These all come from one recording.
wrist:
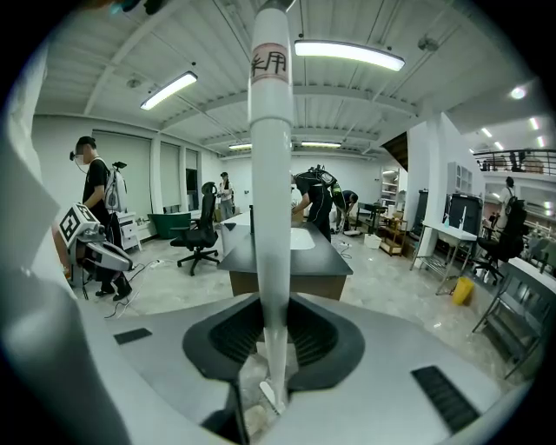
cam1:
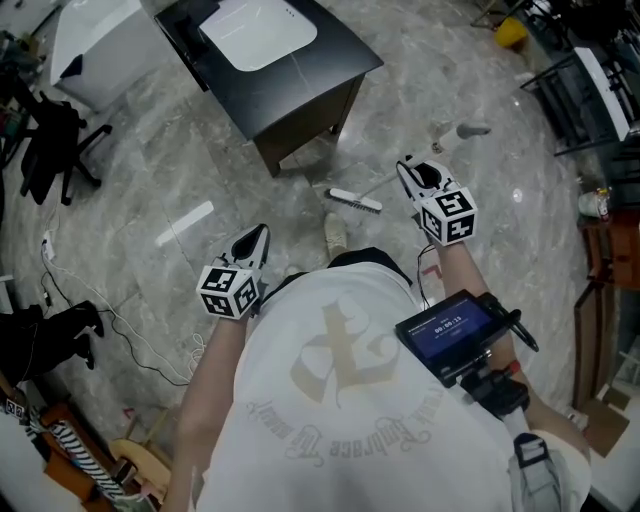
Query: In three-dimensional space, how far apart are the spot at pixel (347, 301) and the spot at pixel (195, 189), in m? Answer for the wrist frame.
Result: ~4.94 metres
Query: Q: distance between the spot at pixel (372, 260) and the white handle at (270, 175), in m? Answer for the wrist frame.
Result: ~2.48 metres
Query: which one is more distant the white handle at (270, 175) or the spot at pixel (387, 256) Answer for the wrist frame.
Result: the spot at pixel (387, 256)
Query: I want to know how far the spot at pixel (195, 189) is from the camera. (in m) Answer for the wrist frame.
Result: ~3.95 metres
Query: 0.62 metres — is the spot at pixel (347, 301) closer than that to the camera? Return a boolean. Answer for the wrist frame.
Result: false
